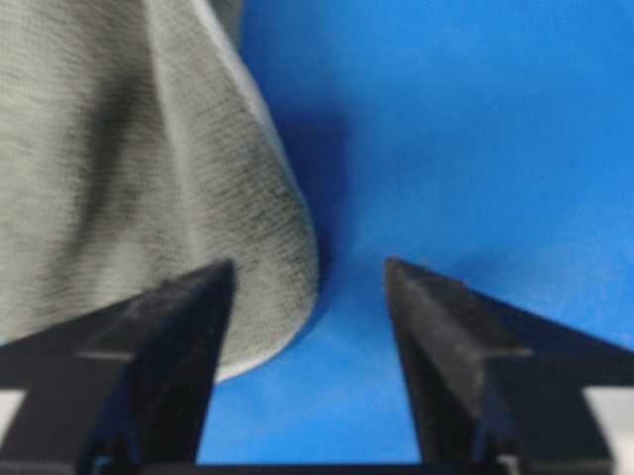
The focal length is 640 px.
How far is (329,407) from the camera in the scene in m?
0.216

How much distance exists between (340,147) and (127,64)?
2.76 inches

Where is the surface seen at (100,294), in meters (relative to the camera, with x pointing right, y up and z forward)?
(-0.070, -0.016, 0.212)

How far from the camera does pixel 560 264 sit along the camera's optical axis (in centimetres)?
20.3

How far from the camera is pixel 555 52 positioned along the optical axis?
0.200 meters

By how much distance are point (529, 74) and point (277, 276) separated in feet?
0.331

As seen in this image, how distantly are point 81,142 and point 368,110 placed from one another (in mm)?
89

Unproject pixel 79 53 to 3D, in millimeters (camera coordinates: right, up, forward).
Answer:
(-66, 55, 182)

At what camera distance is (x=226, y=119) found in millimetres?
179

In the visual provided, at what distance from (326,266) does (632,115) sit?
10.6cm

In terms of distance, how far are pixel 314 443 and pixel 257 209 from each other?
8.4cm

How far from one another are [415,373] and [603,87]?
11.6 centimetres

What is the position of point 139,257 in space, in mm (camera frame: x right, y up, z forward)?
(-56, -3, 209)

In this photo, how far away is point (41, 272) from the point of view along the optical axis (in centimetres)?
20.7

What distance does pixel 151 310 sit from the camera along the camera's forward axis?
11.4 centimetres

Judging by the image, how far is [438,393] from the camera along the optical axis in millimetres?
135

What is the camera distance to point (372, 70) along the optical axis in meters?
0.207

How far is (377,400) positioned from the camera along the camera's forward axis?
0.214 m
